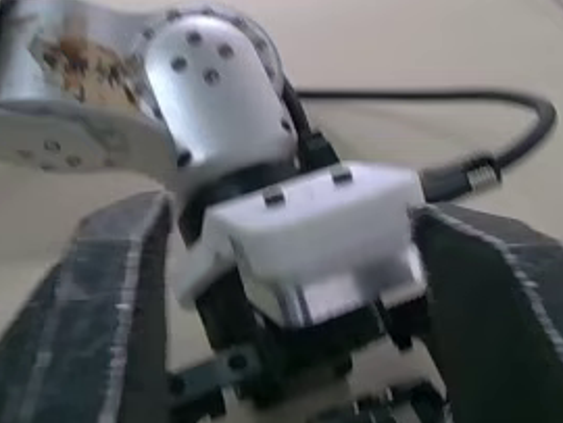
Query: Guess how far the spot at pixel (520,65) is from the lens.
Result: about 40 cm
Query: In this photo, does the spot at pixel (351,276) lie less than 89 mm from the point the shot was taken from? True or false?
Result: false
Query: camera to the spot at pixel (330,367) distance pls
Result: about 22 cm
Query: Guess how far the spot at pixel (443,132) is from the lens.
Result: about 37 cm
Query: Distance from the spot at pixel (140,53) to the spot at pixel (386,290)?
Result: about 12 cm
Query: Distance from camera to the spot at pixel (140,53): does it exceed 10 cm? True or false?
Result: true
